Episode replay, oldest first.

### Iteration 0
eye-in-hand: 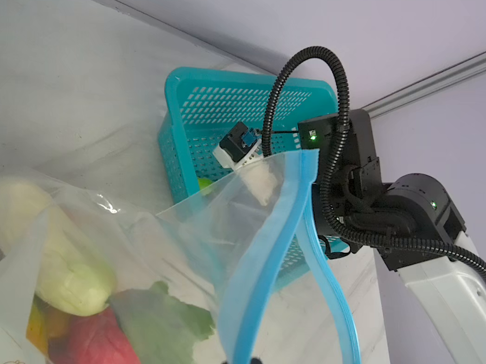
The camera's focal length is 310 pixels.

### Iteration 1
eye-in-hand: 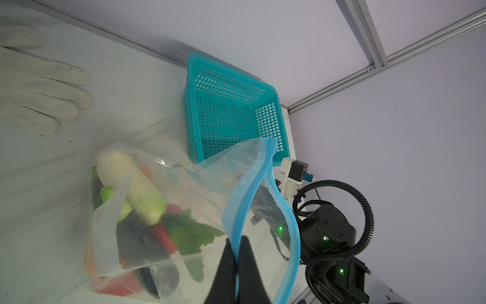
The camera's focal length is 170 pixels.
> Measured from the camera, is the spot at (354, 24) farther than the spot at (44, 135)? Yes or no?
yes
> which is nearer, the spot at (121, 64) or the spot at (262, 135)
the spot at (121, 64)
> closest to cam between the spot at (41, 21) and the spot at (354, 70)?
the spot at (41, 21)
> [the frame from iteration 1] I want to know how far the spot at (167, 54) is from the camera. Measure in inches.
about 18.7 in
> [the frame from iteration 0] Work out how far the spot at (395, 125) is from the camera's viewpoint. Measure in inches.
about 32.0 in
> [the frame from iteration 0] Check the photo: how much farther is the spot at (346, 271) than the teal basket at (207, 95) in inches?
about 10.3 in
